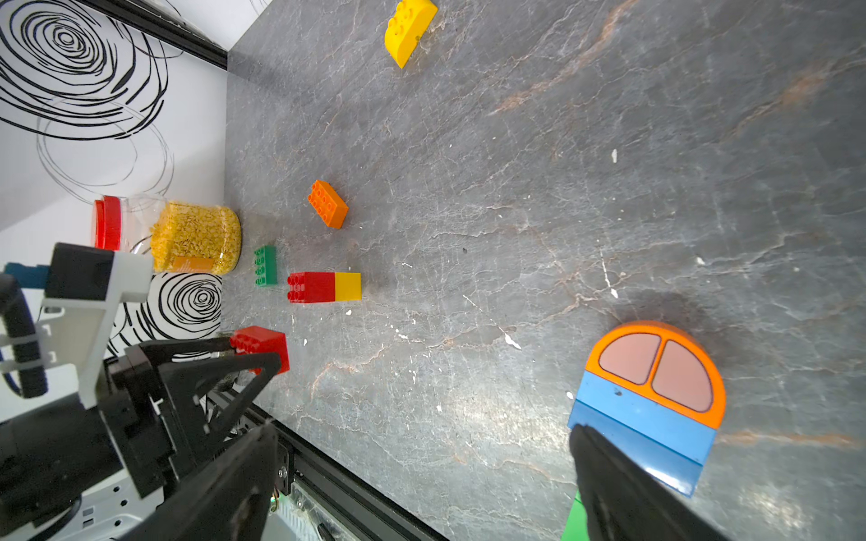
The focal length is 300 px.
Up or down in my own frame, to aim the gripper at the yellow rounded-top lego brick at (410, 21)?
Move the gripper up.

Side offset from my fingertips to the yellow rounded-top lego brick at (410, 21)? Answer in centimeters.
1.7 centimeters left, more or less.

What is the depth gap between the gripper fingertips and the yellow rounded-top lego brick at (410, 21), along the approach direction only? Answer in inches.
The yellow rounded-top lego brick at (410, 21): 12.7 inches.

